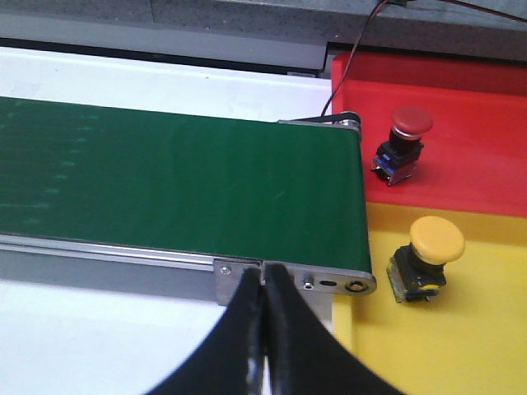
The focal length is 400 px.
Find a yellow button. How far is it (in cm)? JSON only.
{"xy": [438, 240], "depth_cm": 28.6}
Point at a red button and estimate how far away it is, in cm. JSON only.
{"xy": [410, 119], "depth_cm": 36.9}
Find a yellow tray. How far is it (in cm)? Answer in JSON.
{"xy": [458, 343], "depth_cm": 31.4}
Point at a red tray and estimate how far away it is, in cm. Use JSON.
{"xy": [473, 160], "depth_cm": 44.6}
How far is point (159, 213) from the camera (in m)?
0.304
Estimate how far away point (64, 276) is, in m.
0.339
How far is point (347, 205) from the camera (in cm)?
31.3
